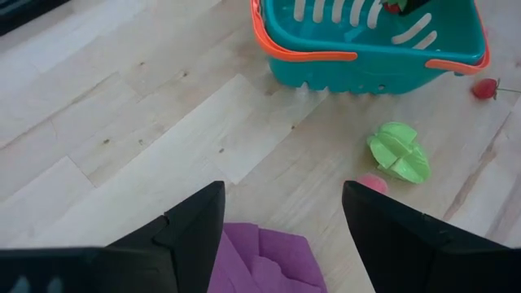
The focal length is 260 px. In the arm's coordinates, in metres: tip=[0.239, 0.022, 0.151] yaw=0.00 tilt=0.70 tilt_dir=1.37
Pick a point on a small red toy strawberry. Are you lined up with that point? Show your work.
Small red toy strawberry: pixel (485, 89)
Going straight down, the gripper lands at: (246, 220)
Error right in the picture ≈ 0.307 m
Error up in the picture ≈ 0.166 m
Picture right, in the arm's axes = (cos(yaw), sin(yaw)) = (cos(0.00), sin(0.00)) = (1.000, 0.000)
Picture up, in the arm's axes = (-sin(yaw), cos(yaw)) = (0.000, 1.000)
Move = error right × picture right + error up × picture up = 0.307 × (1.000, 0.000) + 0.166 × (0.000, 1.000) = (0.307, 0.166) m
Target = tip + move = (0.239, 0.022) + (0.307, 0.166) = (0.546, 0.188) m
Distance to move = √(0.307² + 0.166²) = 0.349 m
Lined up (within 0.02 m)? 0.349 ≥ 0.02, so no
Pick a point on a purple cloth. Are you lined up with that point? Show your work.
Purple cloth: pixel (266, 264)
Going straight down, the gripper lands at: (246, 220)
Error right in the picture ≈ 0.009 m
Error up in the picture ≈ -0.035 m
Picture right, in the arm's axes = (cos(yaw), sin(yaw)) = (cos(0.00), sin(0.00)) = (1.000, 0.000)
Picture up, in the arm's axes = (-sin(yaw), cos(yaw)) = (0.000, 1.000)
Move = error right × picture right + error up × picture up = 0.009 × (1.000, 0.000) + (-0.035) × (0.000, 1.000) = (0.009, -0.035) m
Target = tip + move = (0.239, 0.022) + (0.009, -0.035) = (0.248, -0.013) m
Distance to move = √(0.009² + (-0.035)²) = 0.036 m
Lined up (within 0.02 m)? 0.036 ≥ 0.02, so no
